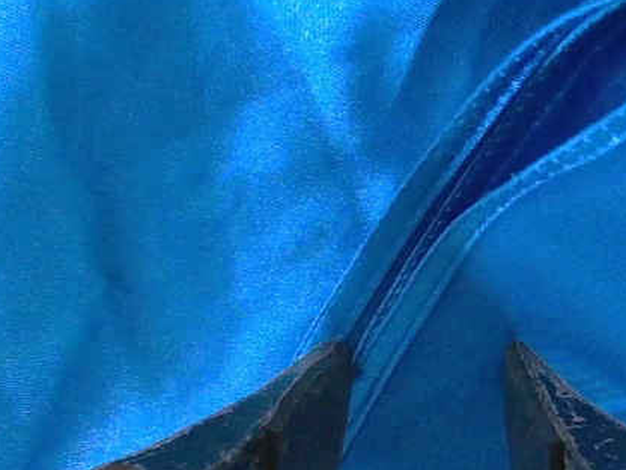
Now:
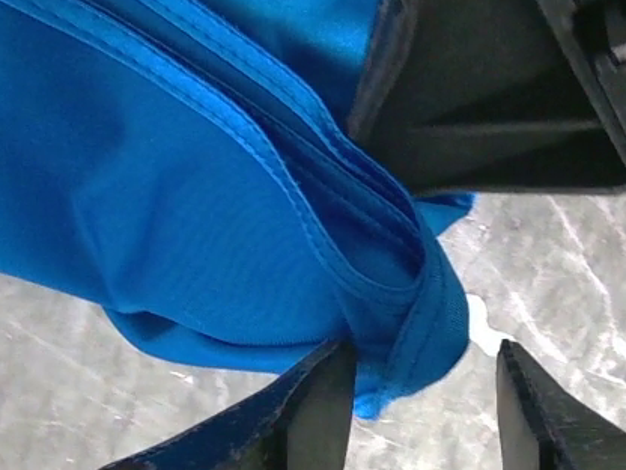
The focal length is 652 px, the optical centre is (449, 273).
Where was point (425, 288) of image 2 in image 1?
moved
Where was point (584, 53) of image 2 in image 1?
moved
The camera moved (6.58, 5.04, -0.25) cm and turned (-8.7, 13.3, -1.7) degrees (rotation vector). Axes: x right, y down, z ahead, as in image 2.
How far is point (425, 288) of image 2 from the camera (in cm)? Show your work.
In image 1: it moved, so can't triangulate
Estimated depth ~ 15.5 cm
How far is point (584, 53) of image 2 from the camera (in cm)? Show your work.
In image 1: it moved, so can't triangulate
Estimated depth ~ 10.1 cm
